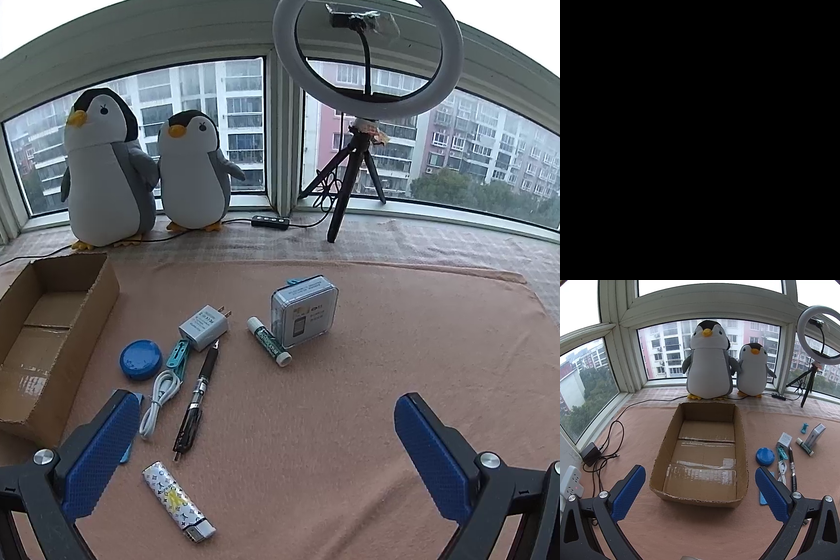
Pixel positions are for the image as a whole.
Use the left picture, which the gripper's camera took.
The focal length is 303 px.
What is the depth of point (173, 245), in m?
0.51
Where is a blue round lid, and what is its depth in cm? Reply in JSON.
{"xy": [140, 360], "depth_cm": 31.3}
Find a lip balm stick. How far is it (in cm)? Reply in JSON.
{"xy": [269, 348], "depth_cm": 32.8}
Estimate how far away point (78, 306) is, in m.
0.39
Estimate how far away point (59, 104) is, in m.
0.43
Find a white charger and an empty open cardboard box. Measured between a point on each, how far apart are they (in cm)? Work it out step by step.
White charger: pixel (203, 328), depth ≈ 33.6 cm
Empty open cardboard box: pixel (34, 338), depth ≈ 34.3 cm
Difference in the image plane ≈ 26.6 cm
Depth difference = 34.3 − 33.6 = 0.7 cm
Total distance = √(difference in the image plane² + depth difference²) = √(26.6² + 0.7²) = 26.6 cm
